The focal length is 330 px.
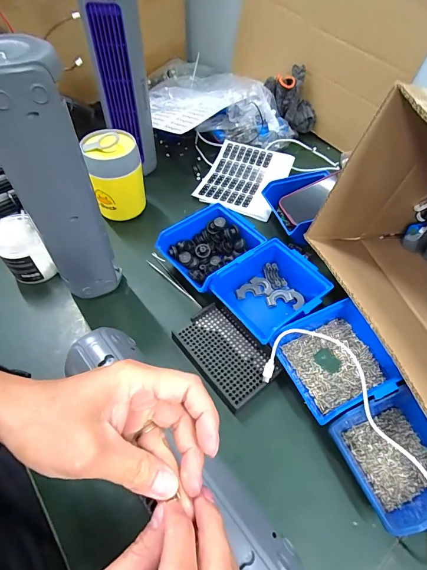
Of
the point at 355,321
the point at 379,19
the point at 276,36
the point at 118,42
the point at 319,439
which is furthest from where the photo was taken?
the point at 276,36

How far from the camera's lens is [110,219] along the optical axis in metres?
0.607

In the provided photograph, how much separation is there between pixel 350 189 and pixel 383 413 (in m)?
0.294

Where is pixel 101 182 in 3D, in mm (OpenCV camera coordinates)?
(-183, -168, 535)

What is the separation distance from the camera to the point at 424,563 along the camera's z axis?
0.331 metres

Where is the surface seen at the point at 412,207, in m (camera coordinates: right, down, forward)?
(0.315, -0.122, 0.518)

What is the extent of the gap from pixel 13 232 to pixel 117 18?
34.7cm

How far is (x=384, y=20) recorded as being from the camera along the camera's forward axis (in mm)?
774

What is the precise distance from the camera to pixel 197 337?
0.459m

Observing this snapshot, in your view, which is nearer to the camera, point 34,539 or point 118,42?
point 34,539

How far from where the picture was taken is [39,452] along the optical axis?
0.645 feet

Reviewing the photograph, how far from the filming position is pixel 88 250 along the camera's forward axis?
44.7 centimetres

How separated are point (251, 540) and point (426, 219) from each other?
500 millimetres

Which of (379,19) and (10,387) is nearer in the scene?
(10,387)

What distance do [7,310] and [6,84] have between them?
35.2 cm

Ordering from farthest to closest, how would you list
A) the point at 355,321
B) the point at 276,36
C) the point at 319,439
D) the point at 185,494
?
the point at 276,36
the point at 355,321
the point at 319,439
the point at 185,494

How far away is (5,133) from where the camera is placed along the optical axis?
30.4 centimetres

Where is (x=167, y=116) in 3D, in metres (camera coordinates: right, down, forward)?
(-0.099, -0.367, 0.713)

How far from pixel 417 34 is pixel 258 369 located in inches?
36.02

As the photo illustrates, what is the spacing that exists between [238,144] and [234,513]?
68.3 cm

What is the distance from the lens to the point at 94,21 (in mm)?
505

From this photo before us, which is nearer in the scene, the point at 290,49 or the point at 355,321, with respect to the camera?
the point at 355,321

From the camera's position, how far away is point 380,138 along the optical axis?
387mm
